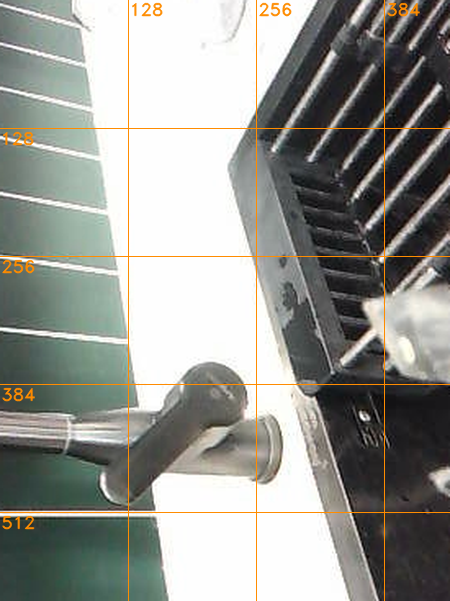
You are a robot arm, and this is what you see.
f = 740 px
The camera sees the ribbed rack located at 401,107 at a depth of 542 millimetres.
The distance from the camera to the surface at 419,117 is 518 millimetres.
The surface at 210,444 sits 440 millimetres from the camera.
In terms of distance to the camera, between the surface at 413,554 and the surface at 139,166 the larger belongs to the surface at 139,166.
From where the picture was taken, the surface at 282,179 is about 545 millimetres away.
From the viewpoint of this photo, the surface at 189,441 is 397 millimetres away.
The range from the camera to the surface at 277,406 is 501 millimetres.
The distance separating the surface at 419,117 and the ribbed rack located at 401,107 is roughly 28 millimetres.
